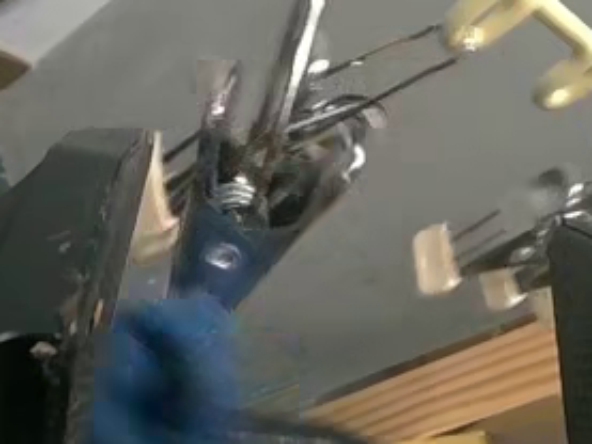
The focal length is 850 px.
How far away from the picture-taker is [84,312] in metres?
0.068

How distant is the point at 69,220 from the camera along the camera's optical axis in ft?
0.246

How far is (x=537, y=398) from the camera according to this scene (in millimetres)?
547

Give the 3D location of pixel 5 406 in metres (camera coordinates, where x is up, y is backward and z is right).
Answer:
(-0.014, -0.066, -0.022)

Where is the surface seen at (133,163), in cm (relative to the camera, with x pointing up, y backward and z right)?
(0.6, -8.9, -1.7)

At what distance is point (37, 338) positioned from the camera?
6.5 cm

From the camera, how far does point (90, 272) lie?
0.070 m

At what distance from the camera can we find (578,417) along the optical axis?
9.6 centimetres

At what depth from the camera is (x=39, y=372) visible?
0.218 feet

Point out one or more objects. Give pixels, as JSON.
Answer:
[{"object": "clip", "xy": [255, 171]}]

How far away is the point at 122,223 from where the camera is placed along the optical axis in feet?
0.268
